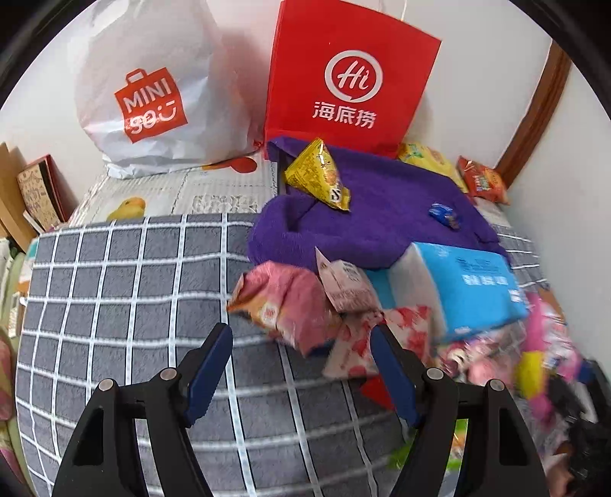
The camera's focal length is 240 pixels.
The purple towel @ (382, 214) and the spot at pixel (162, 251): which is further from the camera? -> the purple towel @ (382, 214)
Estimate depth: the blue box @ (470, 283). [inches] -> 6.6 inches
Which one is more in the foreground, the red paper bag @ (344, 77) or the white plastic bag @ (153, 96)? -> the white plastic bag
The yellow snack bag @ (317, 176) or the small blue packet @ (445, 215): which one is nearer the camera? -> the yellow snack bag
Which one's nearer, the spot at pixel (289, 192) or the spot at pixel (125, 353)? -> the spot at pixel (125, 353)
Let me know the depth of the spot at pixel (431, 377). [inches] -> 2.7 inches
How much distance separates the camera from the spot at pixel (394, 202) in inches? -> 12.4 inches
